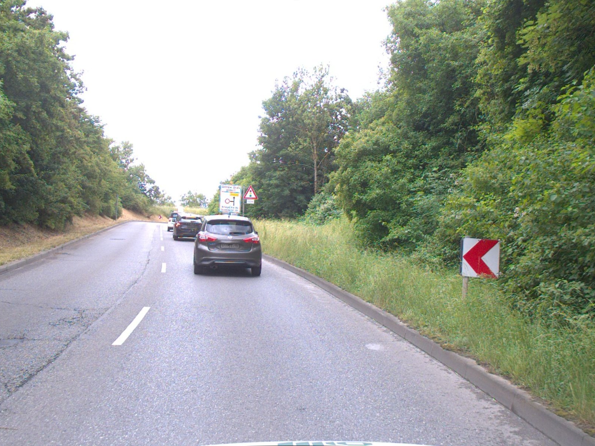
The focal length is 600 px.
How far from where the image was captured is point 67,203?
30284 millimetres

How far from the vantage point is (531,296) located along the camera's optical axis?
6003 millimetres

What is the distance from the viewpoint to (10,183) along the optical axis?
19.4 metres

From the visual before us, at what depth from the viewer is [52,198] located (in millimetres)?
26001

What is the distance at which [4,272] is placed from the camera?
13946 millimetres

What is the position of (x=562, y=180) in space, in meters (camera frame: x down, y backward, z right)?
(-0.49, -7.22, 3.18)

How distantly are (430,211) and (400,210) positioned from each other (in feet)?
5.89

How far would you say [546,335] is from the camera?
5.43 m

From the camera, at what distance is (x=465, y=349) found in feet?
21.4

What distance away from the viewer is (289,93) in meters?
54.6

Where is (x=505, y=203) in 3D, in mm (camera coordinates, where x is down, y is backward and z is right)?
(-288, -9561, 3305)

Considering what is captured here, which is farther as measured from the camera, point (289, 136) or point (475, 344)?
point (289, 136)

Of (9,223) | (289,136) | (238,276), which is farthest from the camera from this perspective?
(289,136)

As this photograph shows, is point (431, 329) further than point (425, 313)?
No

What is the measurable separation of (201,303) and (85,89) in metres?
14.8

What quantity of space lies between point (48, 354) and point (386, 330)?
4.42 meters

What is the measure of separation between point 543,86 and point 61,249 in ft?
55.6

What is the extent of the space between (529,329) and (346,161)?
42.8ft

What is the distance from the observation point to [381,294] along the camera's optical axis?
1017 centimetres

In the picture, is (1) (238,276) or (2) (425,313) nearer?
(2) (425,313)

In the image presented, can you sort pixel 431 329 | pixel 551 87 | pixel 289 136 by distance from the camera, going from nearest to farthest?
pixel 431 329 < pixel 551 87 < pixel 289 136

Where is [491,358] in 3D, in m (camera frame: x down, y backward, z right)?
(1.29, -6.01, 1.94)

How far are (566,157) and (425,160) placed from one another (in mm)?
11671
